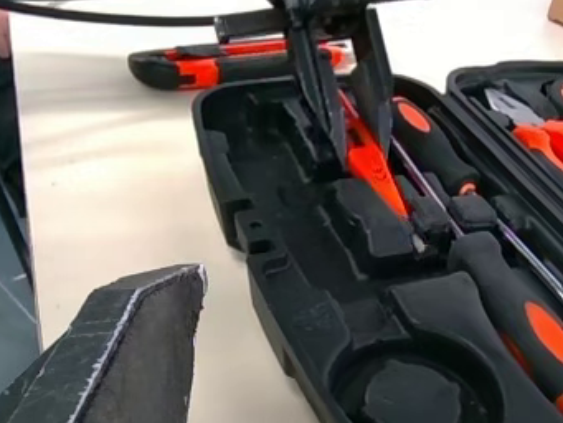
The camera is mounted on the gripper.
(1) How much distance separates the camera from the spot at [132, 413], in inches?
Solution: 2.7 in.
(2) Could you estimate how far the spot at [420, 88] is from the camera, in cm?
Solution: 37.1 cm.
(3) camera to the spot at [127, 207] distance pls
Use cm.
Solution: 31.1 cm.
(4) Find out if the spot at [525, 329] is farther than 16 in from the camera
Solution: No.
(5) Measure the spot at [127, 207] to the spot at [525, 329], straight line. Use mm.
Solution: 185 mm.
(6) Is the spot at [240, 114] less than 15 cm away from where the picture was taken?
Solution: No.
